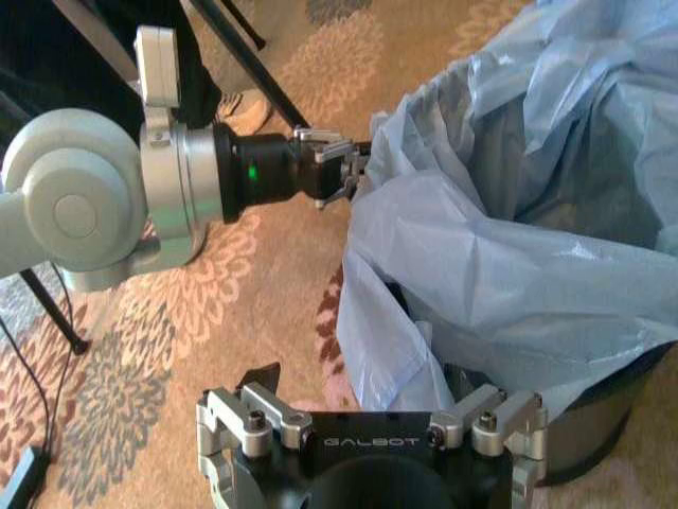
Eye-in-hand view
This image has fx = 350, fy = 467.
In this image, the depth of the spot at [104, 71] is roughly 0.758 metres.
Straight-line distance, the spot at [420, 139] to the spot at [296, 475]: 0.227 metres.
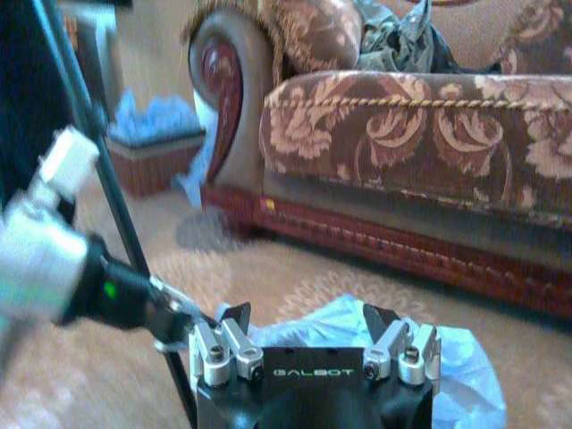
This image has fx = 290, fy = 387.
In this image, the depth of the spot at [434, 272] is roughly 0.791 metres.
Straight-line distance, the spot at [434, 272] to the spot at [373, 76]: 0.427 metres.
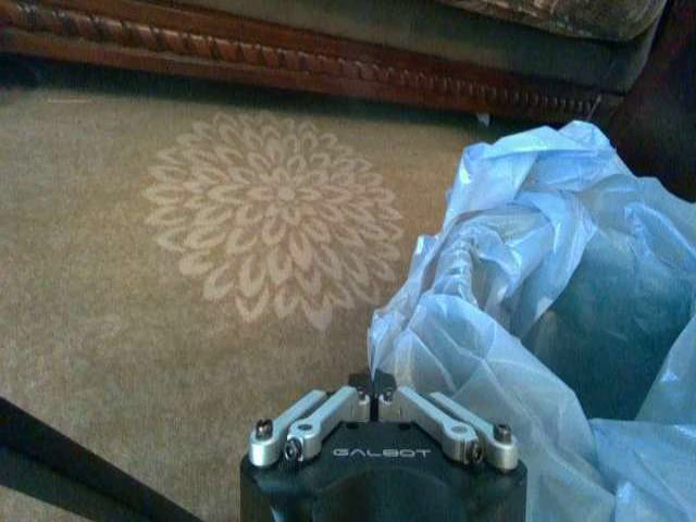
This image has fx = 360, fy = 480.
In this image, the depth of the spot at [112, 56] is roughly 0.554 metres.
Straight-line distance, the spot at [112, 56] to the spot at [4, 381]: 0.395 metres.
